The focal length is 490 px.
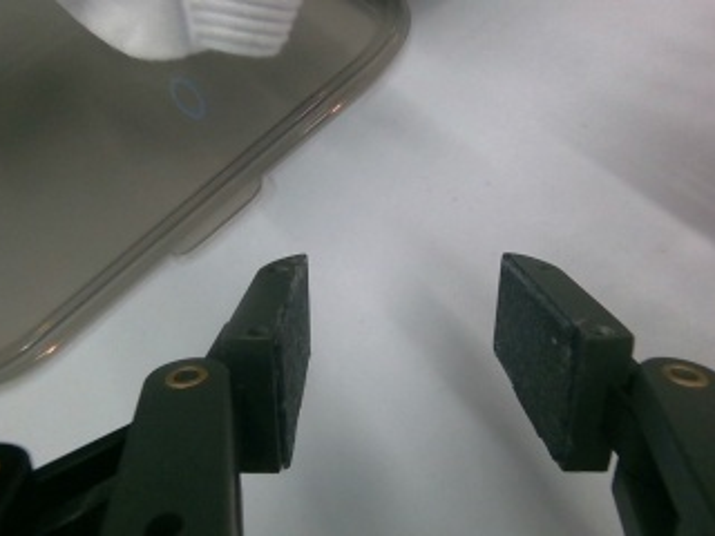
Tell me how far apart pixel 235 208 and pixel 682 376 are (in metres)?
0.152

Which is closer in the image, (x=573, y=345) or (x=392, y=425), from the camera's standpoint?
(x=573, y=345)

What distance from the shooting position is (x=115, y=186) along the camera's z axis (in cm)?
20.4

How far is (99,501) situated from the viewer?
0.062m

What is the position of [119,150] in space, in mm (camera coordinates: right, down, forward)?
(-104, -51, 213)

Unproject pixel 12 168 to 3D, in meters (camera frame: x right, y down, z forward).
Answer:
(-0.162, -0.047, 0.227)

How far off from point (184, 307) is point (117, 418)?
42 mm

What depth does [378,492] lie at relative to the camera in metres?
0.130

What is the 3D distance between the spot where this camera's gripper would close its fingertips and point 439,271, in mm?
43

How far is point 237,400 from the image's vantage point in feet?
0.240

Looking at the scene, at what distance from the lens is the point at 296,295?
9.1 cm

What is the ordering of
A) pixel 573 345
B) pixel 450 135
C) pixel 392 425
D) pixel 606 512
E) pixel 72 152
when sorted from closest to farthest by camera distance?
pixel 573 345 < pixel 606 512 < pixel 392 425 < pixel 450 135 < pixel 72 152

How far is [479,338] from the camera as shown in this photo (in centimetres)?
14.0

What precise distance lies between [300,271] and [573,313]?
5.1cm

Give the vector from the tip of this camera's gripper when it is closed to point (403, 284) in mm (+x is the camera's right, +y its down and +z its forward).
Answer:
(4, -3, 41)

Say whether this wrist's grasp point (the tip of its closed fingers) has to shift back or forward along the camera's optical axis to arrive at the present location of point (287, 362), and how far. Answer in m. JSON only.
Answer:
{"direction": "back", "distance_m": 0.034}

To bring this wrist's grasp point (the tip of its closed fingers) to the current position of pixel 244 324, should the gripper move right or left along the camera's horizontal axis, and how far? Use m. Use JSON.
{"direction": "left", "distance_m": 0.028}

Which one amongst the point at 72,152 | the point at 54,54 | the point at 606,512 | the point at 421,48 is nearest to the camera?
the point at 606,512

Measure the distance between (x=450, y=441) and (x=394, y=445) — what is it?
15 mm

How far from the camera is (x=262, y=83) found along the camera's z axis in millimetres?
207

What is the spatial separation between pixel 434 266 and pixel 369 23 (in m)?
0.118

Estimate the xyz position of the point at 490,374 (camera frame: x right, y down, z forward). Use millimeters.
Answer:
(37, 30, 135)

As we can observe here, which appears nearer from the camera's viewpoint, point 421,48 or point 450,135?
point 450,135

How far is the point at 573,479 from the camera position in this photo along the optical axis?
119 mm

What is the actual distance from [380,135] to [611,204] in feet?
0.269

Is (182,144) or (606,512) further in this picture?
(182,144)

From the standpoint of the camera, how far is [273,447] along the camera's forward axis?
75 millimetres
